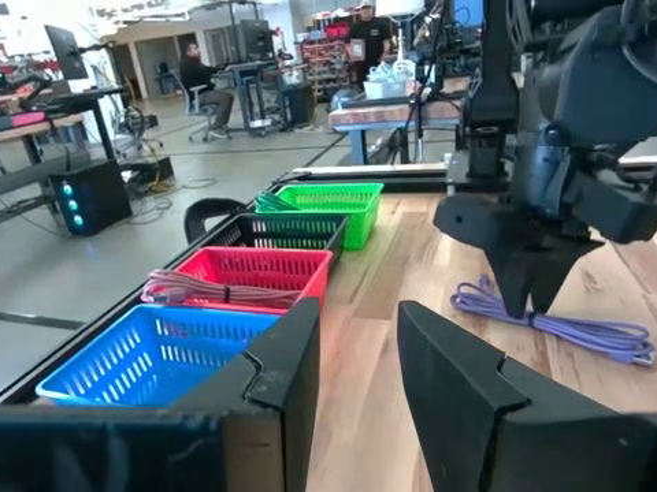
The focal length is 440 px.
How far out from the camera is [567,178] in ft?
1.044

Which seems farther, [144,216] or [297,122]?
[297,122]

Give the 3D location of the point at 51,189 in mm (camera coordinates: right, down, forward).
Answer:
(-2364, -484, 3717)

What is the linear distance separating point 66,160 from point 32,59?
96.0 centimetres

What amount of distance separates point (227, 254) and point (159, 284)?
12.0 centimetres

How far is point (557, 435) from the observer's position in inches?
1.87

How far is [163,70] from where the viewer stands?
5.250 meters

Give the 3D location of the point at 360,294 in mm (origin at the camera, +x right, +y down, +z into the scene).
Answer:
(35, 53, 484)

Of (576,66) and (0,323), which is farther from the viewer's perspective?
(0,323)

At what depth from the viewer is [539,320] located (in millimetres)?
391

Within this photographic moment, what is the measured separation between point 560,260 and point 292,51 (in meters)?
5.163

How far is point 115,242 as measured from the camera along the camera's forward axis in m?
3.407

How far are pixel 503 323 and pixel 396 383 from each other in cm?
12.3

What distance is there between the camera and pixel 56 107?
3.463 m

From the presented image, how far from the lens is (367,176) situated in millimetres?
901

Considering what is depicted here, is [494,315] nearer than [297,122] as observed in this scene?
Yes

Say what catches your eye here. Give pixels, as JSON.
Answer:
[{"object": "purple cable", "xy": [565, 328]}]

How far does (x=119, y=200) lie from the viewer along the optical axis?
12.464 ft
